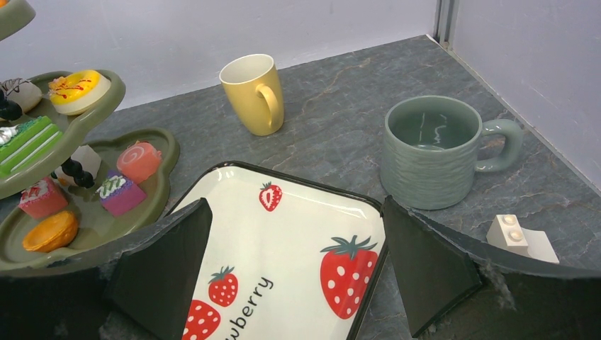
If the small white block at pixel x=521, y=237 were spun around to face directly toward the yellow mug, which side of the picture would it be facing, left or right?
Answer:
Left
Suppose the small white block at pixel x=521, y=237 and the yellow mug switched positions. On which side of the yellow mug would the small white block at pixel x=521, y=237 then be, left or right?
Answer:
Left
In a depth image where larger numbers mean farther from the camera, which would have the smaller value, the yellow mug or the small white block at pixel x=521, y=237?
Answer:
The small white block
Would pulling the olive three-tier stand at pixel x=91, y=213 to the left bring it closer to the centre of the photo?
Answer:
No
